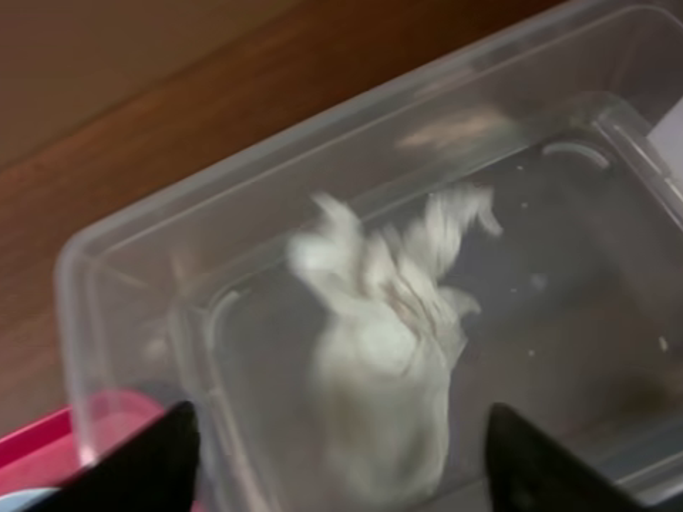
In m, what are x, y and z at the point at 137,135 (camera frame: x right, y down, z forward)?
(-0.162, -0.096, 0.366)

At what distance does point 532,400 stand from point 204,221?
7.86 inches

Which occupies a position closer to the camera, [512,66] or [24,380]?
[512,66]

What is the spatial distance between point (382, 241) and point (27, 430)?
9.77 inches

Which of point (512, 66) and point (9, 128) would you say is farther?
point (9, 128)

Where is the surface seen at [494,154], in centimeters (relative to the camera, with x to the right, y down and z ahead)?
(9.8, -6.5, 29.6)

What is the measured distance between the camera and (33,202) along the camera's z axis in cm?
36.1

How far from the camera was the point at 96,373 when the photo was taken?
19.3 cm

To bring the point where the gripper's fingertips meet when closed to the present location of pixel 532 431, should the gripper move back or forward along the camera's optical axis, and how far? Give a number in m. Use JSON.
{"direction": "back", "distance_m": 0.017}

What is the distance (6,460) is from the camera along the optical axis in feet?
0.941

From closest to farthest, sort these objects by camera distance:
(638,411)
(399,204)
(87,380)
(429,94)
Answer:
(87,380) < (429,94) < (638,411) < (399,204)

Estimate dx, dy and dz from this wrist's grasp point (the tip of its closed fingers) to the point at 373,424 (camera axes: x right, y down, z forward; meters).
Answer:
(0.018, 0.061, 0.166)

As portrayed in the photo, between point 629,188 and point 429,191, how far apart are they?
12.0 centimetres

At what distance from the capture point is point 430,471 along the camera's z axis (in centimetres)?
24.7

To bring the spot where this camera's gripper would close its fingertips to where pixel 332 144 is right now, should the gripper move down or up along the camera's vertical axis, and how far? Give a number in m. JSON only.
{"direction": "up", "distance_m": 0.089}

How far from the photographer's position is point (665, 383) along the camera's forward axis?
242mm

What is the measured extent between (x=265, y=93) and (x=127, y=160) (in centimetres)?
12.0

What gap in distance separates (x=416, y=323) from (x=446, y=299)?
23 millimetres

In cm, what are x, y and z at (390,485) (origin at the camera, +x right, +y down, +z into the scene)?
(2.6, 12.4, 24.8)

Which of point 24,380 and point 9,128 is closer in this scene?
point 24,380

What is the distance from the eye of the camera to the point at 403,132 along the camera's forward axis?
0.237m

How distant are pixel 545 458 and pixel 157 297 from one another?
0.240 m

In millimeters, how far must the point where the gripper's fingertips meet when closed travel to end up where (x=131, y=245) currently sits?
167

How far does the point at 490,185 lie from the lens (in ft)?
0.970

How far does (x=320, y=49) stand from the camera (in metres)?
0.365

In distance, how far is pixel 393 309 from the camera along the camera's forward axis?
0.277m

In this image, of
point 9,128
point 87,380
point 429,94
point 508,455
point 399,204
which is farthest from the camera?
point 9,128
